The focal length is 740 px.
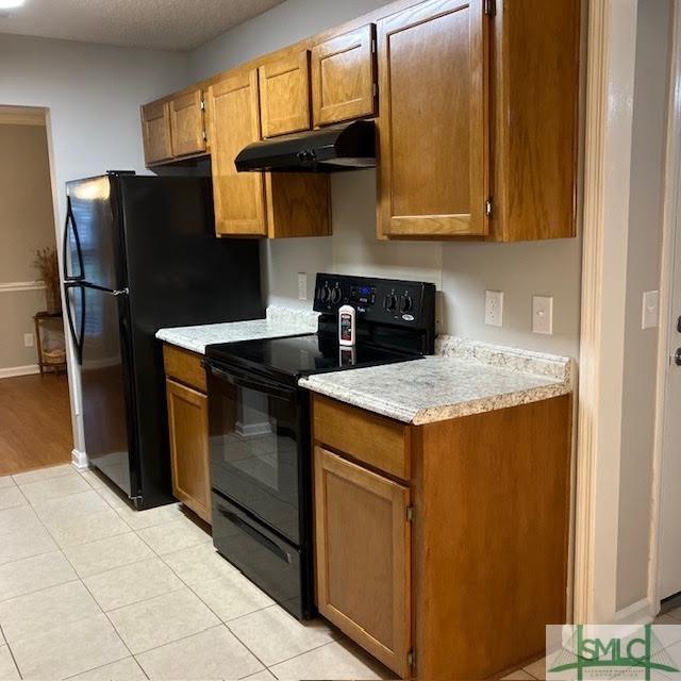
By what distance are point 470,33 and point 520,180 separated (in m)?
0.43

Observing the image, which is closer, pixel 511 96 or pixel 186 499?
pixel 511 96

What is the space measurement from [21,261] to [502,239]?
5.97 meters

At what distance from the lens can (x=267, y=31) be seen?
3.61 m

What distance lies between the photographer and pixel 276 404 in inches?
101

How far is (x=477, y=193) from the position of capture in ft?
6.91

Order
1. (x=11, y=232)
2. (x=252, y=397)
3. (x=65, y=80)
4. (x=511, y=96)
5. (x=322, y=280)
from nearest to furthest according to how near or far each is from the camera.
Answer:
(x=511, y=96)
(x=252, y=397)
(x=322, y=280)
(x=65, y=80)
(x=11, y=232)

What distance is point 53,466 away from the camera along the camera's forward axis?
436cm

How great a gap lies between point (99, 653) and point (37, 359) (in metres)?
5.17

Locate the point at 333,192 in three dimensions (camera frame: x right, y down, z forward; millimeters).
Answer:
(-31, -655, 3268)

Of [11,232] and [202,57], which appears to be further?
[11,232]

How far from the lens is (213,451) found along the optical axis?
308 cm

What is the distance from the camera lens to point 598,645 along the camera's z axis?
236 cm

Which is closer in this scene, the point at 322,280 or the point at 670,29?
the point at 670,29

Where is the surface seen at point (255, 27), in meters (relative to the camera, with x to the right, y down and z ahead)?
(-0.42, -1.56, 3.70)

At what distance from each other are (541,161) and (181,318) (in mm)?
2084

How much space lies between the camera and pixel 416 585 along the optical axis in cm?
207

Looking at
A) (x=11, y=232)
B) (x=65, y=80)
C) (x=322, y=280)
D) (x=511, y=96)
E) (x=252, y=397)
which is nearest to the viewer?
(x=511, y=96)

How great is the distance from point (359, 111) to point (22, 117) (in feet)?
16.1

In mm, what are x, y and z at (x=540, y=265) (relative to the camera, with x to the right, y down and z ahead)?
(627, -236, 2330)

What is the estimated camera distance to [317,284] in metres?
3.30

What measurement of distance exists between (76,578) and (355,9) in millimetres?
2567

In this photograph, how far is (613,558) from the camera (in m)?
2.38
